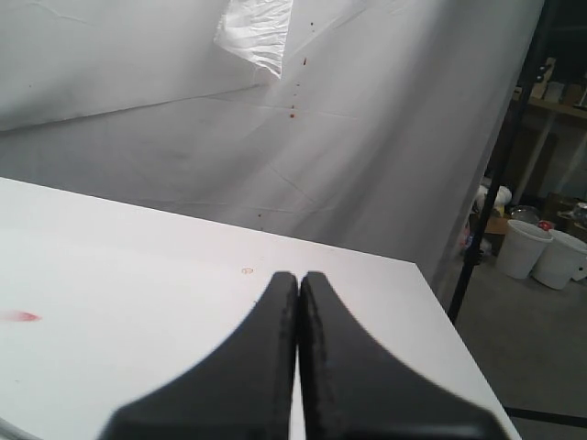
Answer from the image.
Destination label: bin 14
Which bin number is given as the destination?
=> The destination is bin 14.
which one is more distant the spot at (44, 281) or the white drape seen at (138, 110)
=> the white drape seen at (138, 110)
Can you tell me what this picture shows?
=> It shows a blurry dark gripper over a mostly bare white tabletop, with a pale sheet hanging behind it.
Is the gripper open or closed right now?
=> The gripper looks closed, with its dark fingers together.
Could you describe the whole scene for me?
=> A dark, out-of-focus gripper reaches up from the bottom of the view over a white table that is nearly empty apart from a few faint marks, including a reddish one on the left. A pale grey-white sheet hangs behind the table. On the right, past a black post, there are white bucket-like containers and some shelving on a grey floor.
